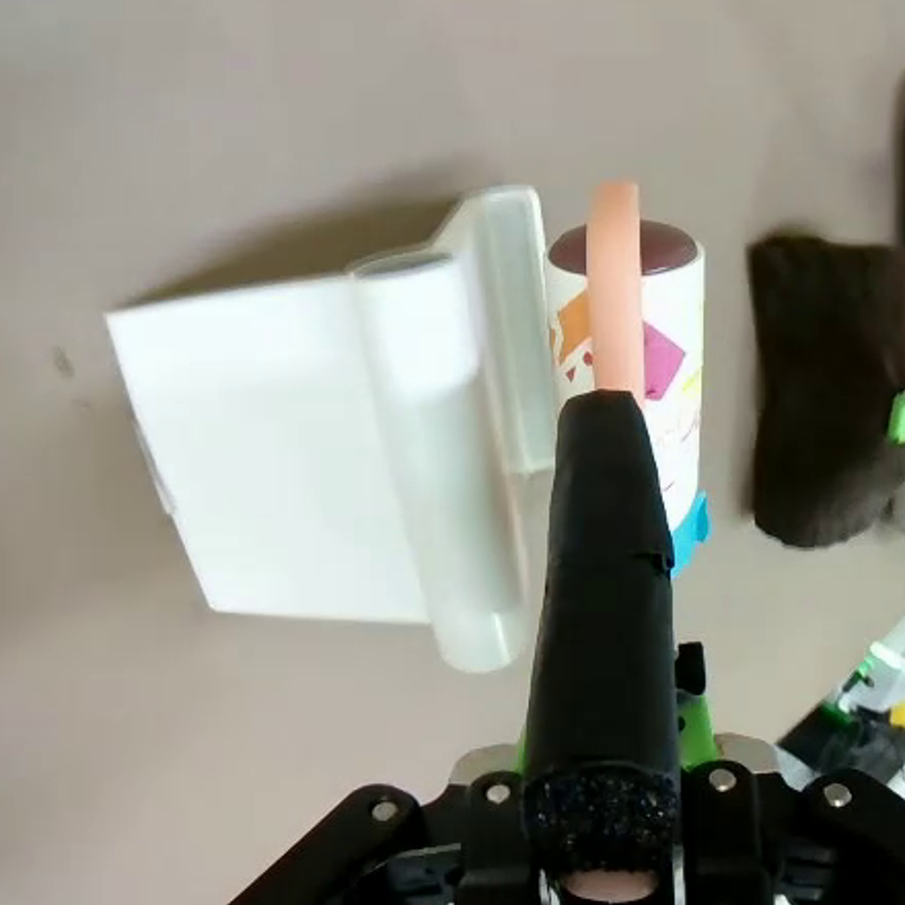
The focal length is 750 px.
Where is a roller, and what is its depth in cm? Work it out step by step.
Location: (638, 348)
Edge pixels: (587, 294), (640, 292)
Size in pixels = √((640 - 587)² + (294 - 292)²) = 53 px
Actual size ≈ 1.2 cm
Distance from the camera = focal length · actual size / size in pixels = 750 · 1.2 / 53 = 17.0 cm
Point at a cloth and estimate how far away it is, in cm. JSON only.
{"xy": [840, 391], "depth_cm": 34.6}
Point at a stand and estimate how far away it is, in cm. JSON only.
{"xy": [286, 459], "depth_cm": 19.4}
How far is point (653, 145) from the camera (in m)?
0.287
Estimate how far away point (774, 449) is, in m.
0.379
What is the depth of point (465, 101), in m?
0.232
